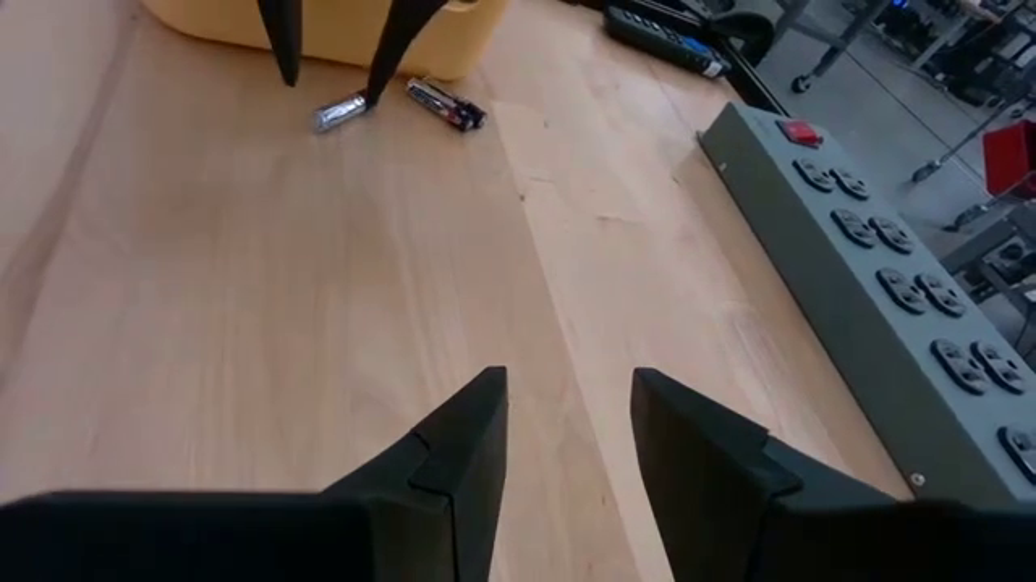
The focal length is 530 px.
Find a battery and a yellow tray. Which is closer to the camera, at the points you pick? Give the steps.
Battery: pixel (462, 113), depth ≈ 30.1 cm
Yellow tray: pixel (343, 23), depth ≈ 27.0 cm
Compare the depths: 27.0 < 30.1
Closer: yellow tray
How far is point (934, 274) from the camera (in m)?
0.34
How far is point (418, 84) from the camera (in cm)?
30.2
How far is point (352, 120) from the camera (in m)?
0.27
